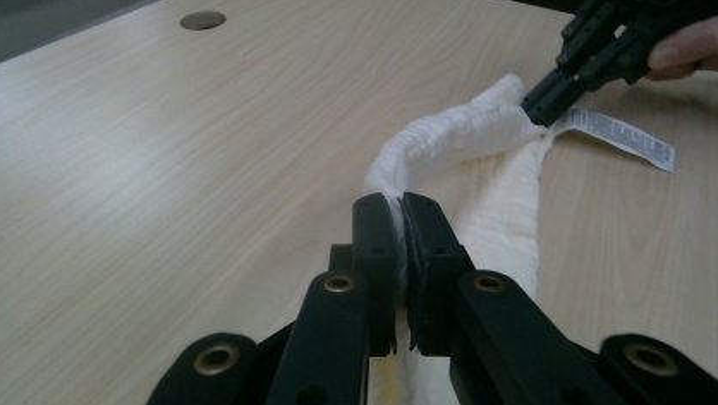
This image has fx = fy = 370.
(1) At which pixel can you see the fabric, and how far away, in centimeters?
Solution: (474, 134), 22.3 cm
